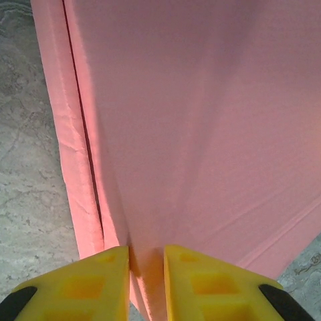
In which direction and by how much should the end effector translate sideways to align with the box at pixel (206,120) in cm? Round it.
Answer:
Right 3 cm.
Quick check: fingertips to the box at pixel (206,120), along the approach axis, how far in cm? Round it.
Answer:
4 cm.
